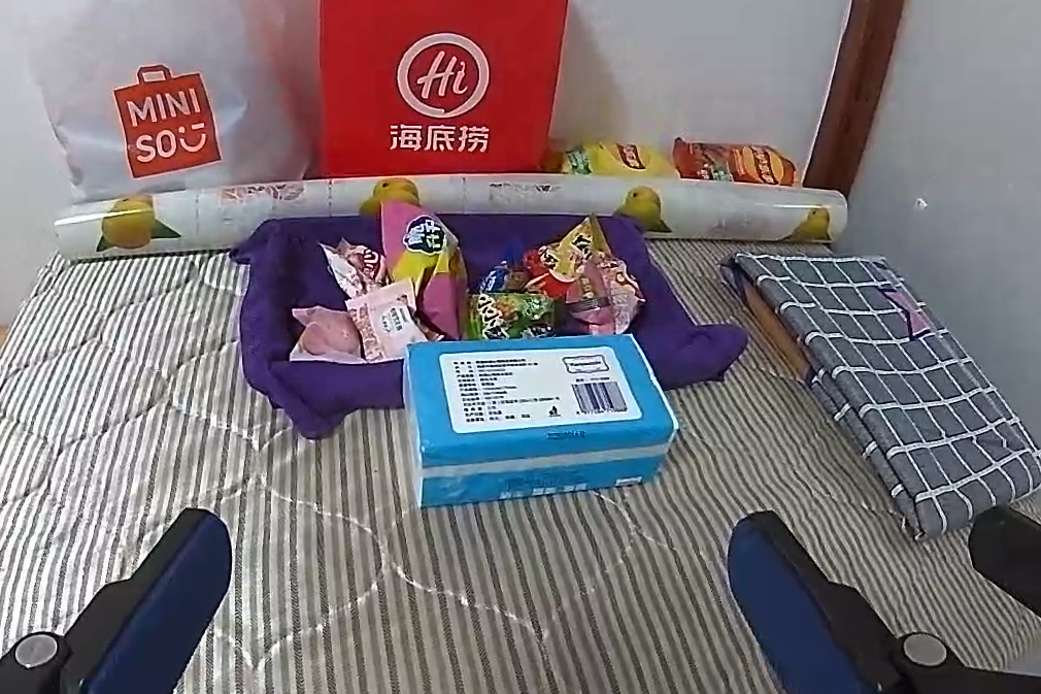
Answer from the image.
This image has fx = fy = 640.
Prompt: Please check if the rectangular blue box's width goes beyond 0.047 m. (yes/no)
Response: yes

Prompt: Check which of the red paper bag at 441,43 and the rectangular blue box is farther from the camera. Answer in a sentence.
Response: Between the rectangular blue box and the red paper bag at 441,43, the one that lies farther from the camera is the red paper bag.

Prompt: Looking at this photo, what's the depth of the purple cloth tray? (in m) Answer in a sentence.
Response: The depth at the purple cloth tray is 0.510 m.

